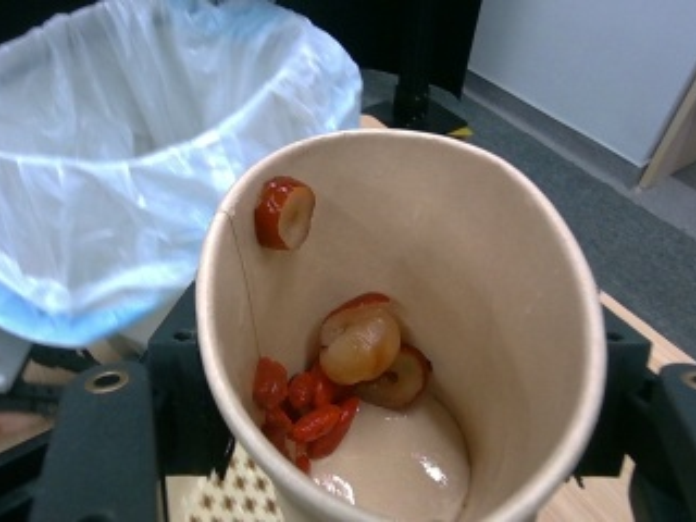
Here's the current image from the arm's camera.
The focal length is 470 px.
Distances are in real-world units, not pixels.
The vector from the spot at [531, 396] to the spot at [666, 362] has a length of 40.3cm.
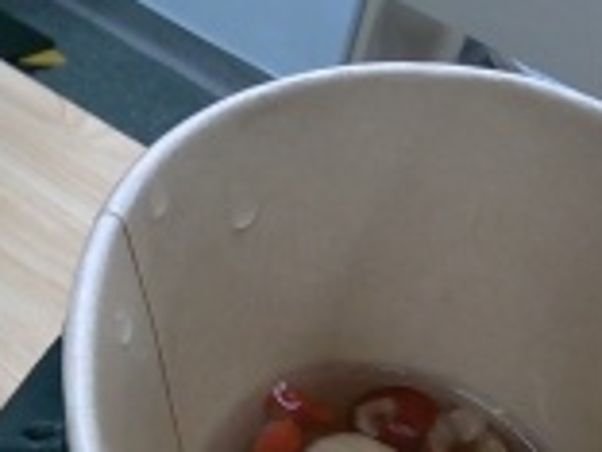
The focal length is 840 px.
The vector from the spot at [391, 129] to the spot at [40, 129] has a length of 43.4cm.
